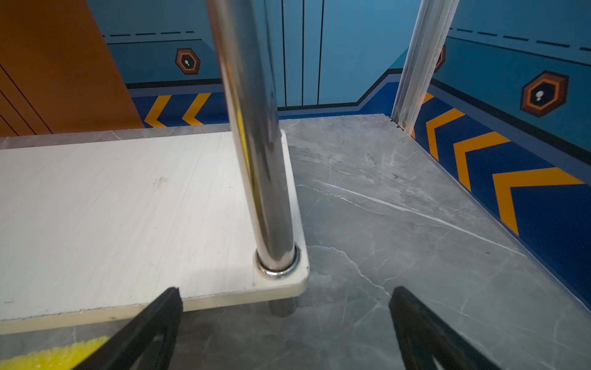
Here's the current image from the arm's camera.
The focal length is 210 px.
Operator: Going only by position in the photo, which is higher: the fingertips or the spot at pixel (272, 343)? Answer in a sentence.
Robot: The fingertips are higher in the photo.
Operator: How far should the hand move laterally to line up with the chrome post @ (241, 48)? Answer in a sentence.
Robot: The side offset from the fingertips to the chrome post @ (241, 48) works out to 1.3 cm left.
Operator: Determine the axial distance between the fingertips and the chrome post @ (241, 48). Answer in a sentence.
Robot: The gripper's remaining advance to be level with the chrome post @ (241, 48) is 0.8 cm.
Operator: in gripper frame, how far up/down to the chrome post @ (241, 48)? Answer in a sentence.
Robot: The TCP, moving up or down in gripper coordinates to center on the chrome post @ (241, 48), needs to go 9.2 cm up.
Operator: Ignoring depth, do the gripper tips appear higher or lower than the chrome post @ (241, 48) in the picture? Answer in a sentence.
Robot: In the picture, the gripper tips appear lower than the chrome post @ (241, 48).
